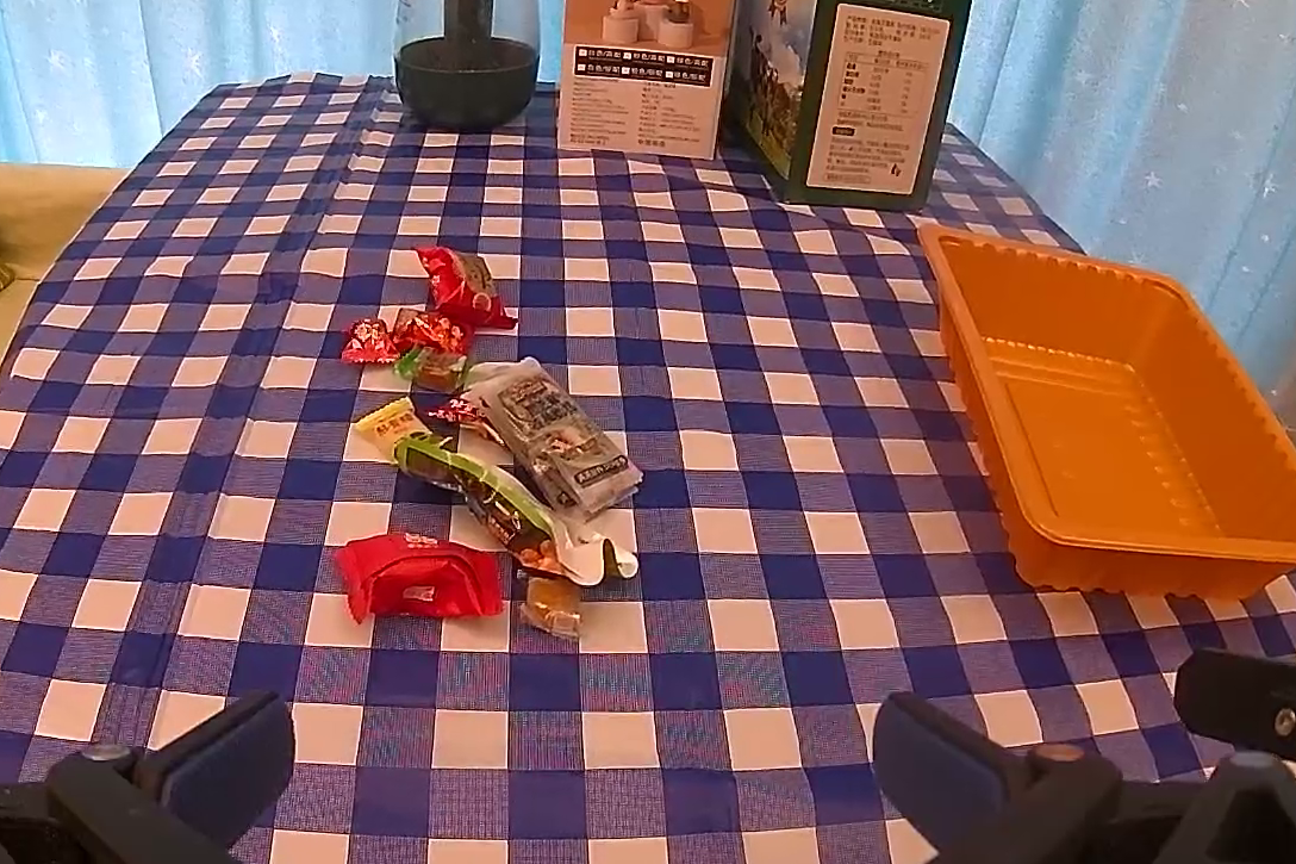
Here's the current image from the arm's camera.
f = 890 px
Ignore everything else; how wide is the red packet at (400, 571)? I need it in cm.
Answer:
3.3
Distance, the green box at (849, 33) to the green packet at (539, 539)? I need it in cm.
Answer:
44.8
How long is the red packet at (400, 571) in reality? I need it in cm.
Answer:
6.4
